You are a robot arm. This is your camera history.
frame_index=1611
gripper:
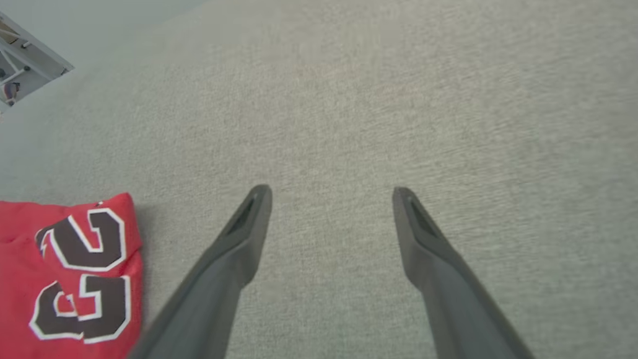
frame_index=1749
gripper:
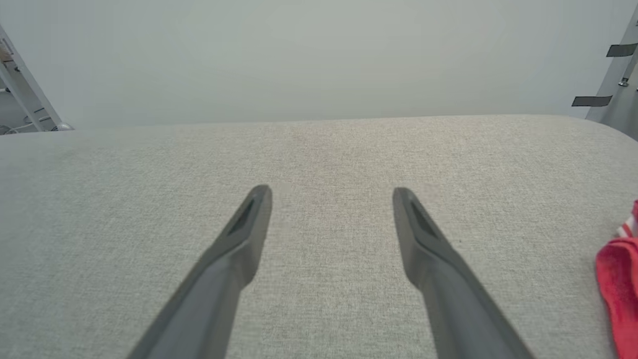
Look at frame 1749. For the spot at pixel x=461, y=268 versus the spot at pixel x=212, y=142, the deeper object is the spot at pixel x=212, y=142.
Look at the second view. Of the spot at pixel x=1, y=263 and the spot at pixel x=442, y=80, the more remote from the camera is the spot at pixel x=442, y=80.
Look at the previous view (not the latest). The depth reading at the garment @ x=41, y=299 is 0.198 m.
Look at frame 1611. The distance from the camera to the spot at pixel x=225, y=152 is 0.224 m.
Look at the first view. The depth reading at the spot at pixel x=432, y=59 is 0.194 m.
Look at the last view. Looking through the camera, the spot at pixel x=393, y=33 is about 0.498 m away.
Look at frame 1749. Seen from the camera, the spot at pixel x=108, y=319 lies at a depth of 0.201 m.
